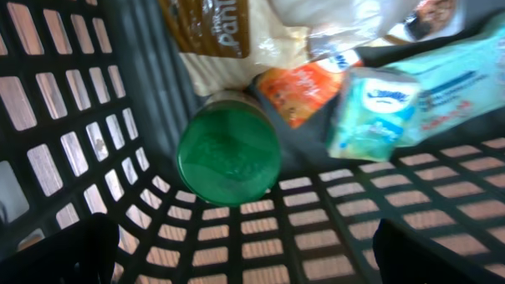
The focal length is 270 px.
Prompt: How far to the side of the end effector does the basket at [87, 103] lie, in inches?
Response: 4.0 in left.

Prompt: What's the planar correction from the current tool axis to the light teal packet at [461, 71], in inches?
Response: 6.8 in right; 0.9 in up.

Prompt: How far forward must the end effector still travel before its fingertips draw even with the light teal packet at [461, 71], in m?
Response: 0.141 m.

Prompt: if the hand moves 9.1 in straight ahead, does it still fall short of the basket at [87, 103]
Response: Nope.

